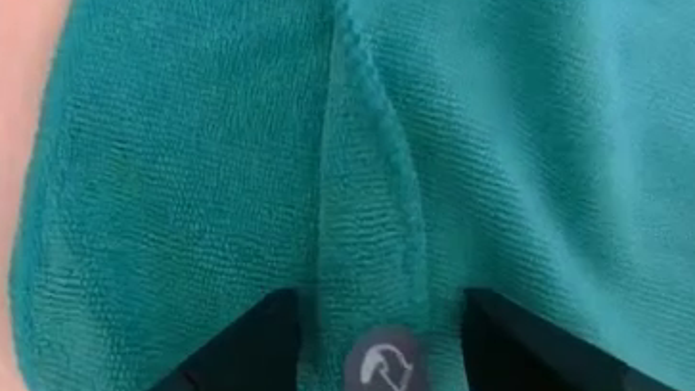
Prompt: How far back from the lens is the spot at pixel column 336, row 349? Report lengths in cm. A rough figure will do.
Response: 11cm

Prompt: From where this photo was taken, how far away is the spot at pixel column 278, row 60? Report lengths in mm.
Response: 114mm

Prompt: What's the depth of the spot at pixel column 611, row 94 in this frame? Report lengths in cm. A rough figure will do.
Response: 11cm

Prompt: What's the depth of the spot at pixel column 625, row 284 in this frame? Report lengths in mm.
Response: 115mm

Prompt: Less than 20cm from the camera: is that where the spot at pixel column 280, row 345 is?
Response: Yes

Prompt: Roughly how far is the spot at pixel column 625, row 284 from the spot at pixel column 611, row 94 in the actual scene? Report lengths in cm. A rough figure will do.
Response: 4cm

